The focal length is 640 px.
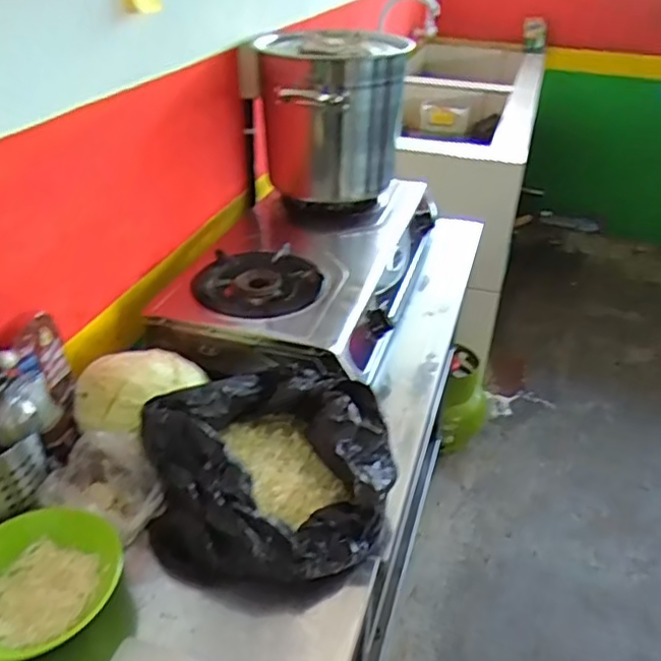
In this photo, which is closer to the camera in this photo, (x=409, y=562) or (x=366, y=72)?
(x=366, y=72)

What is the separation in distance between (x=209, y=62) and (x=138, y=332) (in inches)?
18.52

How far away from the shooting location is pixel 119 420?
791 millimetres

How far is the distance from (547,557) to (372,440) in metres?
1.08

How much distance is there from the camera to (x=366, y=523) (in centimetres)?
73.1

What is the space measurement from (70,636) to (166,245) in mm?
703

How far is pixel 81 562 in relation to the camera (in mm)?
700

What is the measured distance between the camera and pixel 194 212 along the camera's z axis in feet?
4.10

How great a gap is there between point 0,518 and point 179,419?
22.3 centimetres

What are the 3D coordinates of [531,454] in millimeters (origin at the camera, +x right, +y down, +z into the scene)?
(607, 373, 1924)

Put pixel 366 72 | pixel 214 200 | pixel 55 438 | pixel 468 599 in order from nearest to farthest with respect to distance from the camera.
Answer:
pixel 55 438, pixel 366 72, pixel 214 200, pixel 468 599

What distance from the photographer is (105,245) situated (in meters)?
0.97

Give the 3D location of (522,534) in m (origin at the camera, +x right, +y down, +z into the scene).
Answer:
(0.501, 0.533, 1.664)

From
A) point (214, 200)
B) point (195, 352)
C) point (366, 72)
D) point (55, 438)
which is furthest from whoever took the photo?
point (214, 200)

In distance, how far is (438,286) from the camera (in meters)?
1.45

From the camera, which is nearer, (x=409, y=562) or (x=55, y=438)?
(x=55, y=438)

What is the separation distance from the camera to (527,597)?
1.53 metres

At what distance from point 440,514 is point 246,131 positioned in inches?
43.43

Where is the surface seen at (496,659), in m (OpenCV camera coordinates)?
(0.373, 0.738, 1.429)

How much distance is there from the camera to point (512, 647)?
56.80 inches

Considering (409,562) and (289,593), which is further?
(409,562)

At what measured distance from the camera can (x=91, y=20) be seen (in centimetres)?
88.7

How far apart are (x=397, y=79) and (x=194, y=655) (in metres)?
0.96
